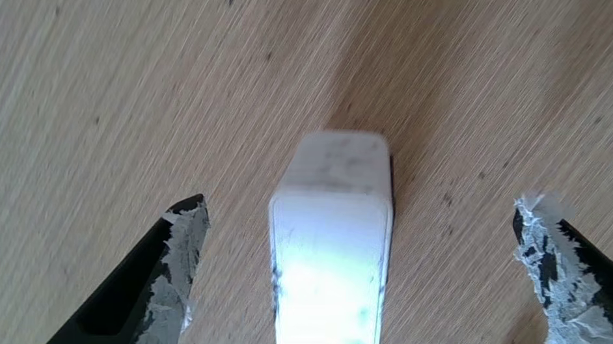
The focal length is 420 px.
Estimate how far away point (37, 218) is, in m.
0.17
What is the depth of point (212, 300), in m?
0.17
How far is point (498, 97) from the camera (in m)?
0.14
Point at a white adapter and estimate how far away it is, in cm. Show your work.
Location: (330, 249)
Opposite edges: (272, 286), (384, 296)
Size in pixels = sqrt((384 - 272)^2 + (296 - 286)^2) = 112 px
Physical size ≈ 2.8 cm
Depth = focal length * physical size / size in pixels = 420 * 2.8 / 112 = 10.5 cm
